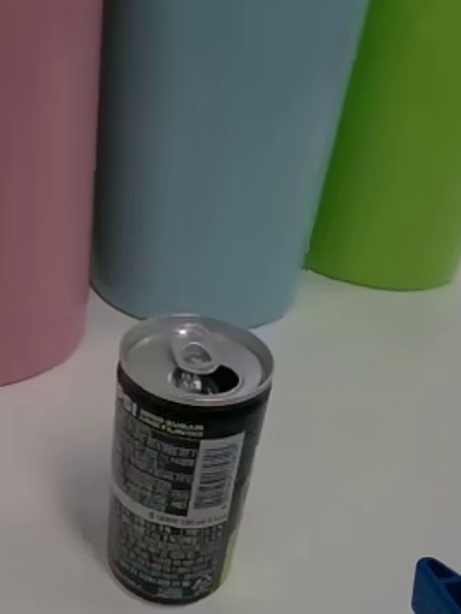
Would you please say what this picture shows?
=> The picture shows an opened dark drink can standing on a pale surface in front of pink, light blue and green rounded containers.
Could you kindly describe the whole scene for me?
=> A small dark drink can with a silver top stands on a whitish surface, with its barcode and printed text facing the camera. Behind it are three tall, rounded containers: pink on the left, light blue in the middle and bright green on the right. Part of a dark blue object shows in the lower right corner.
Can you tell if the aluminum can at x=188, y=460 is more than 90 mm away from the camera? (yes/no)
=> yes
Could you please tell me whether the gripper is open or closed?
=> Can't tell from this view
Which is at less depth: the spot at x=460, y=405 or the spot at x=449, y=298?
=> spot at x=460, y=405
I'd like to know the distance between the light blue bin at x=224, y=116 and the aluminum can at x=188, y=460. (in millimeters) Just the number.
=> 220
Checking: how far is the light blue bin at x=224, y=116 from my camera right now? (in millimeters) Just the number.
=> 376
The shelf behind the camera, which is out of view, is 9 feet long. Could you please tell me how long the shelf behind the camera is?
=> 9 feet
